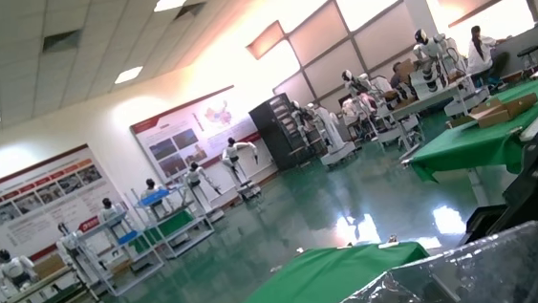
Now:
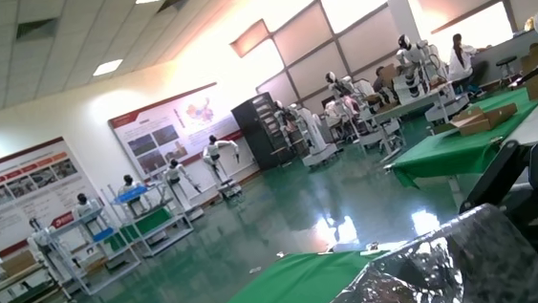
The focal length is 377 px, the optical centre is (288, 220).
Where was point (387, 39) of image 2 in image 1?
[403, 35]
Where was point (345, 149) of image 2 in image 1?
[363, 147]
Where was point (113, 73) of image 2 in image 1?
[133, 80]
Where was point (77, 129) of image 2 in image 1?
[101, 136]
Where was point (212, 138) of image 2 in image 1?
[231, 140]
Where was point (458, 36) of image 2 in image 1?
[476, 28]
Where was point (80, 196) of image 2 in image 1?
[105, 200]
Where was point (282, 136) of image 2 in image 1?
[300, 136]
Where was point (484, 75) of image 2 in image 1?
[504, 67]
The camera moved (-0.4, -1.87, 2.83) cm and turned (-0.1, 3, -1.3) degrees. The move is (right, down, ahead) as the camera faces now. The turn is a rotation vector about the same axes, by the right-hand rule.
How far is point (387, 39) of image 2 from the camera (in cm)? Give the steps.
In image 1: (403, 35)
Lens distortion: small
Without the rotation = (403, 35) rotated by (0.1, -3, 1.3) degrees = (386, 39)
Parallax in x = 386 - 387 = -1 px, too small to triangulate
Estimated depth ~ 686.1 cm
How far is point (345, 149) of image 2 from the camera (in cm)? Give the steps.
In image 1: (363, 147)
Lens distortion: small
Without the rotation = (363, 147) rotated by (0.1, -3, 1.3) degrees = (344, 148)
Parallax in x = 344 - 345 = -1 px, too small to triangulate
Estimated depth ~ 776.2 cm
